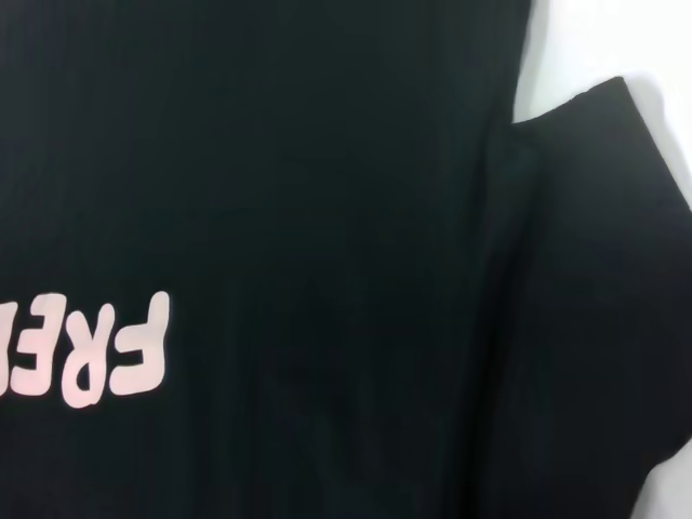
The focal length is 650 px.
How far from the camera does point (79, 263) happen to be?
35.9 centimetres

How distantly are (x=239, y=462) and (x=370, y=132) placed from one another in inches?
5.81

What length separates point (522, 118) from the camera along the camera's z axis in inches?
9.71

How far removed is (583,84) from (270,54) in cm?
15.8

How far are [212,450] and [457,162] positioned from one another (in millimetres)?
155

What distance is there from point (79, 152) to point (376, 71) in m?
0.200

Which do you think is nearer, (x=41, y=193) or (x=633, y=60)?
(x=633, y=60)

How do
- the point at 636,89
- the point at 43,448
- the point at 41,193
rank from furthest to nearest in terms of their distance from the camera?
the point at 41,193, the point at 43,448, the point at 636,89

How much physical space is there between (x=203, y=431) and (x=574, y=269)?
0.543 feet

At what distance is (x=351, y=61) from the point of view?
299mm

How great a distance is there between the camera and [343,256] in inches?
10.63

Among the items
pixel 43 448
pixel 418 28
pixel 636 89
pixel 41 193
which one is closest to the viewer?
pixel 636 89

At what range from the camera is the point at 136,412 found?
0.996 ft

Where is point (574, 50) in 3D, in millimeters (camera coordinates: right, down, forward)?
(82, -78, 244)

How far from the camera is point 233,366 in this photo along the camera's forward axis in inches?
11.14

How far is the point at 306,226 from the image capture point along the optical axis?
28.5cm

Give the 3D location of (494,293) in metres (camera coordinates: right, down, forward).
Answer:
(0.050, 0.011, 0.230)

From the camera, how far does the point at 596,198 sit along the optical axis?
0.730 feet

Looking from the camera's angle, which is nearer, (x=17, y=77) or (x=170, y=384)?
(x=170, y=384)

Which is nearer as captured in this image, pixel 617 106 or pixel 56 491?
pixel 617 106

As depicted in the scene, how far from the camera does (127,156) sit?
36.5cm

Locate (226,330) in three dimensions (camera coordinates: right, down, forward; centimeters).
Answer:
(-5.6, 3.1, 29.1)

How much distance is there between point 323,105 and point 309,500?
170 mm
